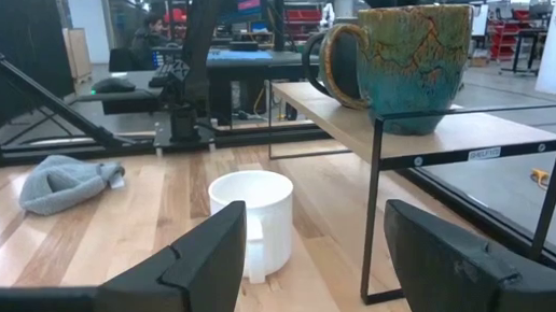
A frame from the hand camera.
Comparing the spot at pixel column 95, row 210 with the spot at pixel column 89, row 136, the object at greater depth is the spot at pixel column 89, row 136.
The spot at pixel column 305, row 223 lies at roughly 18.5 inches from the camera.
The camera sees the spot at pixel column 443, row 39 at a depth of 11.1 inches.
